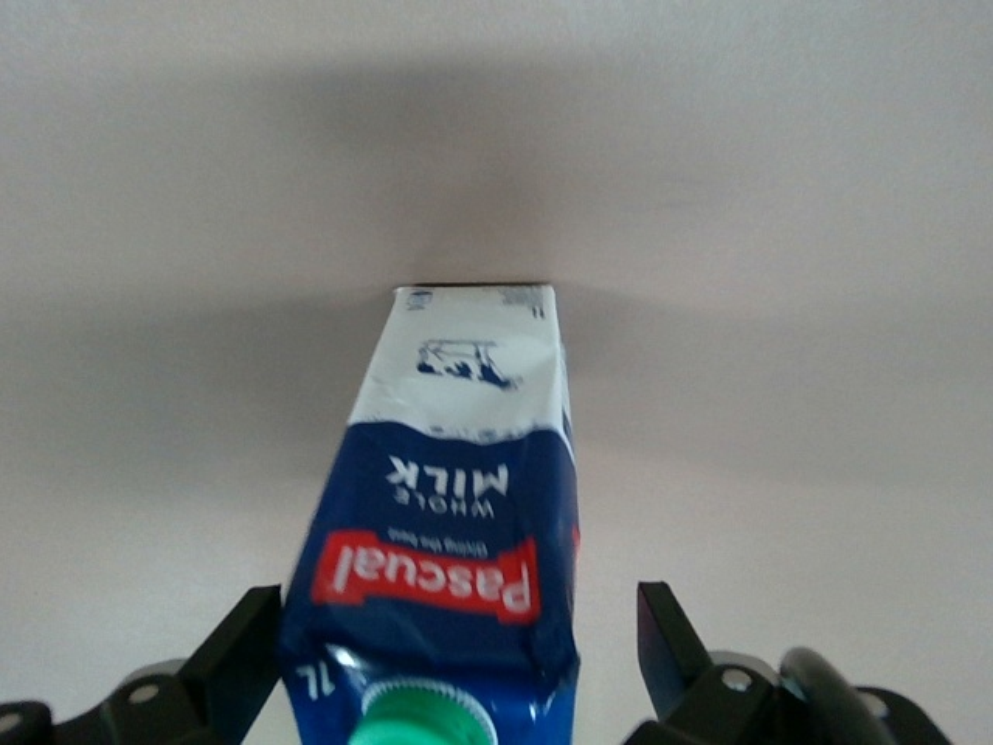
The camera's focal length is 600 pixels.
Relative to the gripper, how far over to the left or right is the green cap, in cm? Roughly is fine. left by 1 cm
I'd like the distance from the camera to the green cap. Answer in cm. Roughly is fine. 13 cm
